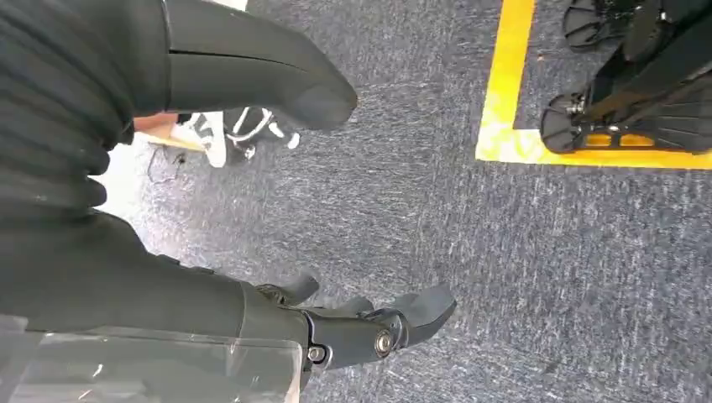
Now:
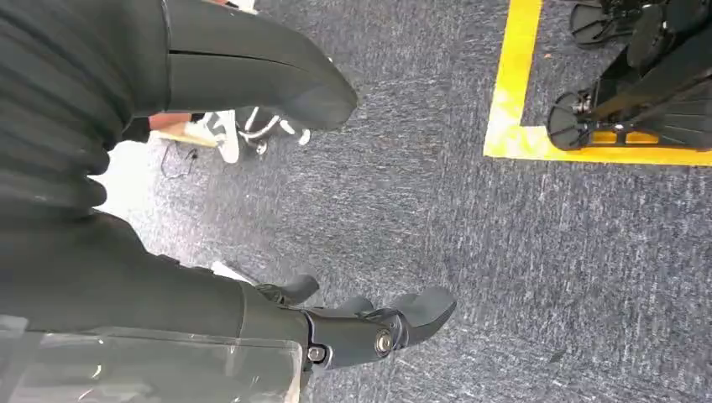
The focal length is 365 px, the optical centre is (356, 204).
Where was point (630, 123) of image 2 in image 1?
[625, 125]
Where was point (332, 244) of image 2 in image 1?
[319, 250]
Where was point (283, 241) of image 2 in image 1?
[270, 247]
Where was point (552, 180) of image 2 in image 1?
[545, 184]
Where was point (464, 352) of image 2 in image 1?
[455, 362]
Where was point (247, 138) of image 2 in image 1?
[235, 141]
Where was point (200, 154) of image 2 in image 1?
[187, 159]
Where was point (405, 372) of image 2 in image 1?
[394, 383]
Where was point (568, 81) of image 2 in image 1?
[561, 83]
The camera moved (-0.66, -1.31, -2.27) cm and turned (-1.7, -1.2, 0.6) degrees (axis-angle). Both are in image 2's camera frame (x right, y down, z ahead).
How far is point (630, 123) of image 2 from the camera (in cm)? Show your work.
Match in image 1: (625, 125)
Lens distortion: small
With the camera's turn undone = (625, 125) rotated by (1.7, 1.2, -0.6) degrees = (638, 109)
Parallax in y = 109 − 123 = -14 px
Pixels from centre = 109 − 204 = -95 px
Depth = (focal length × move down − pixels from centre × move ahead) / parallax = (365 × (-1.31) − (-95) × (-2.27)) / (-14) = (-478.15 − 215.65) / (-14) = -693.8 / (-14) = 49.6 cm
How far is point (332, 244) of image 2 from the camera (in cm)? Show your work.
Match in image 1: (319, 250)
Lens distortion: small
With the camera's turn undone = (319, 250) rotated by (1.7, 1.2, -0.6) degrees = (327, 239)
Parallax in x = 327 − 332 = -5 px, too small to triangulate
Depth by eye ≈ 89.2 cm
